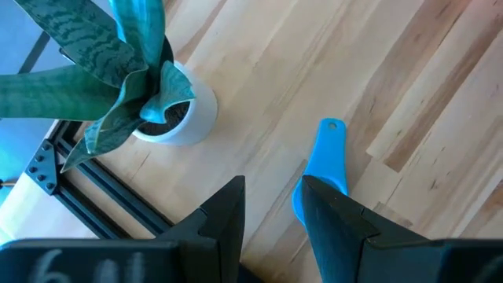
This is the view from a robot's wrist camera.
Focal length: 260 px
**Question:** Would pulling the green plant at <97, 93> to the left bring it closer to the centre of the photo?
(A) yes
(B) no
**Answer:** B

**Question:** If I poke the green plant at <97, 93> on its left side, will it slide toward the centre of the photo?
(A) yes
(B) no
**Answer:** A

